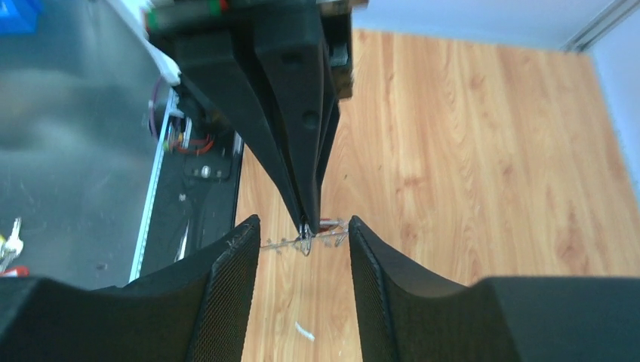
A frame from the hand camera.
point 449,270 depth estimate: 50.0 cm
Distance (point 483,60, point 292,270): 55.9 cm
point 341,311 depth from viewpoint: 46.1 cm
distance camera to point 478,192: 55.2 cm
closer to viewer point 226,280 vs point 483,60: point 226,280
